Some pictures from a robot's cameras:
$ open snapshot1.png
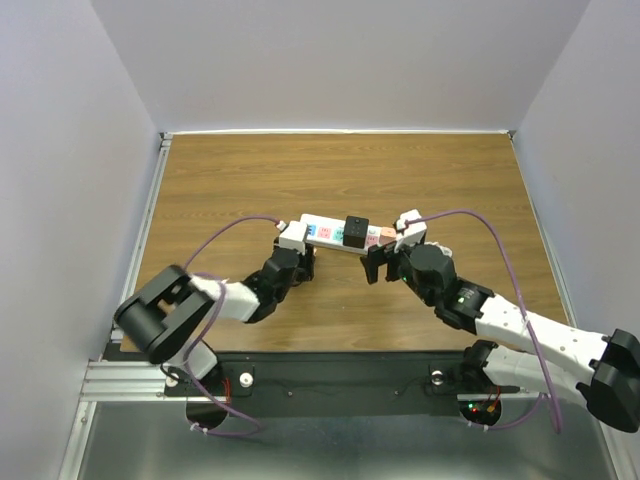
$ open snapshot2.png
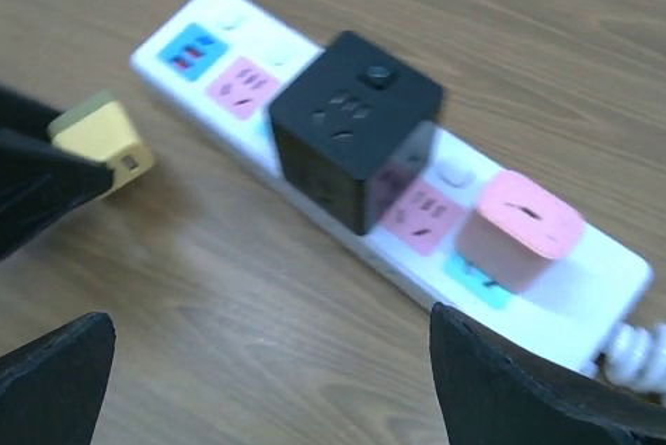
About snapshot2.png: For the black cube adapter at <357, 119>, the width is 2.8 inches.
